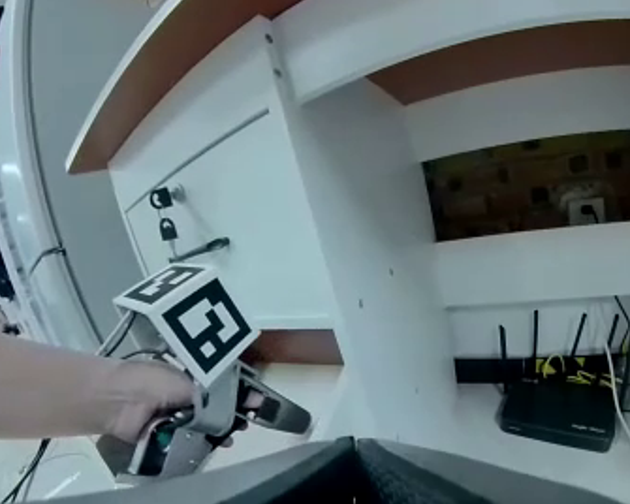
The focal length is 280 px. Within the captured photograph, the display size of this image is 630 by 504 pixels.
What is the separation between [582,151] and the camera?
0.475 meters

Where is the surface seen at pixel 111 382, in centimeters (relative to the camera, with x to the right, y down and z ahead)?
(-14.0, 8.2, 16.1)

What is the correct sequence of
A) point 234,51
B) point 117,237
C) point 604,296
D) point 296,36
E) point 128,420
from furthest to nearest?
point 117,237
point 604,296
point 234,51
point 296,36
point 128,420

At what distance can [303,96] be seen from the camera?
221 mm

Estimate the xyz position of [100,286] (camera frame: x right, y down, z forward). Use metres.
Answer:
(-0.580, 0.075, 0.684)

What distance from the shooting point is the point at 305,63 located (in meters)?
0.209

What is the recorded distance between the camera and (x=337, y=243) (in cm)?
25.9

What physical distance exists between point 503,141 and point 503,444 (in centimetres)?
66.4

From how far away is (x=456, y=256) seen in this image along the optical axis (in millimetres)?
574

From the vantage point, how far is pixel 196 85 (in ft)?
0.854

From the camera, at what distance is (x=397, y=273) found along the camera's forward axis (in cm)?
38.0

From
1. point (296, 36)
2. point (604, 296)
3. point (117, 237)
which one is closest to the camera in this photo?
point (296, 36)

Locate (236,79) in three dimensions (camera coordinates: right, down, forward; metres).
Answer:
(-0.071, -0.151, 0.235)

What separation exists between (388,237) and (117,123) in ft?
1.199

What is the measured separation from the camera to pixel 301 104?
0.771 feet

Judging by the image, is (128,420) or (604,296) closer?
(128,420)

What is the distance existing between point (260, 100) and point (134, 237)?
1.022 ft

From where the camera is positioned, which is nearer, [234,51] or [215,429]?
[215,429]

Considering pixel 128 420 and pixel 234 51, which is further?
pixel 234 51

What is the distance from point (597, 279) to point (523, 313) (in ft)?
0.662

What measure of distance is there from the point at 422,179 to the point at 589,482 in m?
0.747

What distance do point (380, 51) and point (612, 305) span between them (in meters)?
0.724

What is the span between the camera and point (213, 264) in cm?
32.1
